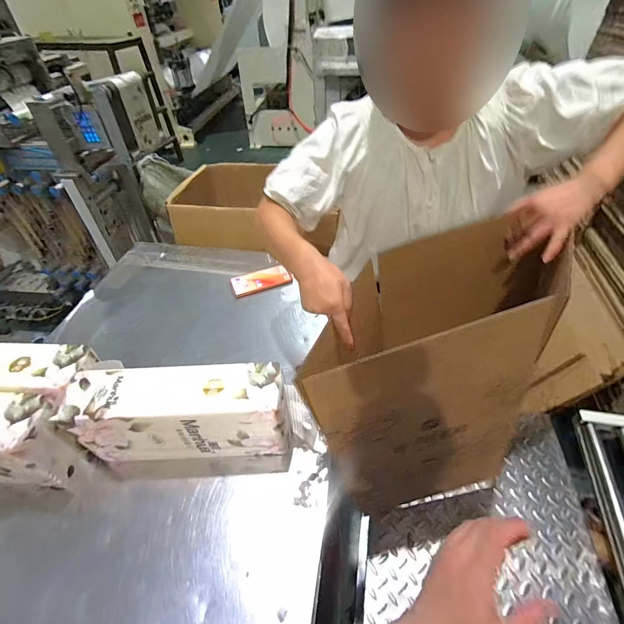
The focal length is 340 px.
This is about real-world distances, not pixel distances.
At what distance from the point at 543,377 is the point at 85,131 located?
1.718m

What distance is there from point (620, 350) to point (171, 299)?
52.88 inches

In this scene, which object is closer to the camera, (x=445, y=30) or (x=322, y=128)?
(x=445, y=30)

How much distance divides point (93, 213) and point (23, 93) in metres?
0.424

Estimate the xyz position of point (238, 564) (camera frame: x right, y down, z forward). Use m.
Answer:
(-0.108, 0.369, 0.492)

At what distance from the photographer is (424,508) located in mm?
824

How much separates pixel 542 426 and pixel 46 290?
7.173ft

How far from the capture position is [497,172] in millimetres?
591

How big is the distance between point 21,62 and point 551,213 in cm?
165.9

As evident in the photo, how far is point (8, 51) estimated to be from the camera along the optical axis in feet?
3.618

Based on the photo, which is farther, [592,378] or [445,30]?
[592,378]

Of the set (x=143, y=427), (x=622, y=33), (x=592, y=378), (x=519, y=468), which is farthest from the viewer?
(x=622, y=33)

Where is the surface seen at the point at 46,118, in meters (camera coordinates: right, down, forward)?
(-0.851, -0.620, 1.081)

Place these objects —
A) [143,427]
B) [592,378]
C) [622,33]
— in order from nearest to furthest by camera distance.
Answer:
[143,427] → [592,378] → [622,33]

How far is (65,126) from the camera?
43.79 inches

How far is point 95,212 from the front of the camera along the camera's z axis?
4.287ft

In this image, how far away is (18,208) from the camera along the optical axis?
1.410 m

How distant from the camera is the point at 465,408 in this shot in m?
0.577

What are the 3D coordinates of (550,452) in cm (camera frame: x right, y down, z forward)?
(63.2, 37.0, 89.2)

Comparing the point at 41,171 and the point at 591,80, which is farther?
the point at 41,171

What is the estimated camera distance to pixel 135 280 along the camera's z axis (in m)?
0.912

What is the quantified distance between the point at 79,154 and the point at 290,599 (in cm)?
144.7

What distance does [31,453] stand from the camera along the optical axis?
49.2cm
